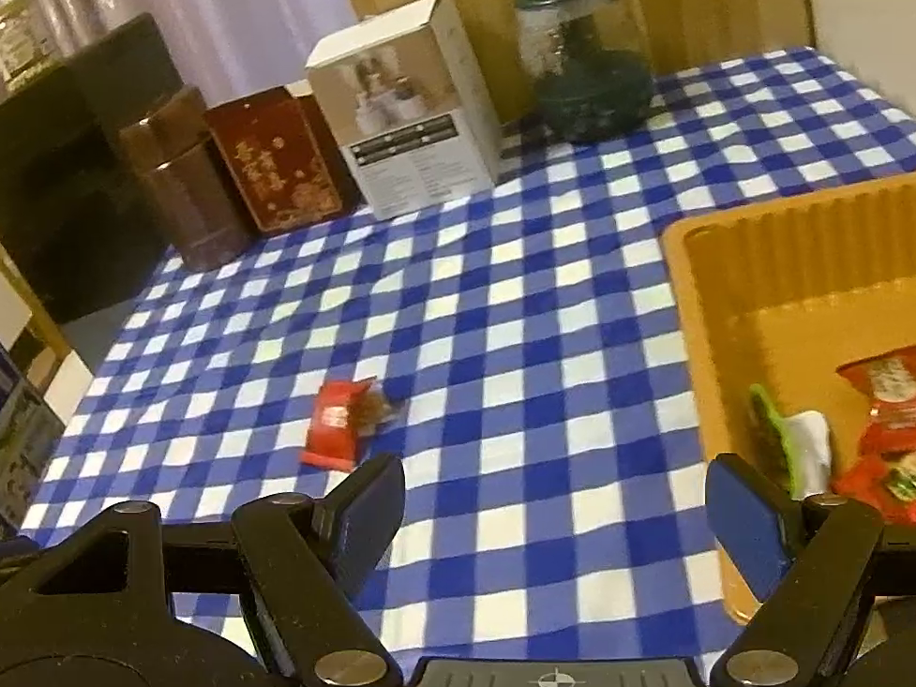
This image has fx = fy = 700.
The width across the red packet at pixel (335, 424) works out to five centimetres.
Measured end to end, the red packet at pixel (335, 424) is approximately seven centimetres.
